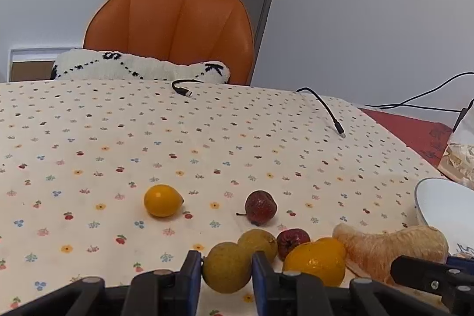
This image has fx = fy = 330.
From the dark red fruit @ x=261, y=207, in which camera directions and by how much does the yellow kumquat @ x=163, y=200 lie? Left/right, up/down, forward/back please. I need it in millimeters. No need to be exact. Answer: left: 69 millimeters; up: 6 millimeters; back: 18 millimeters
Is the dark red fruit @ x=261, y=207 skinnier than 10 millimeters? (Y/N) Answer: N
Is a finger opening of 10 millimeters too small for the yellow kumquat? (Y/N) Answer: Y
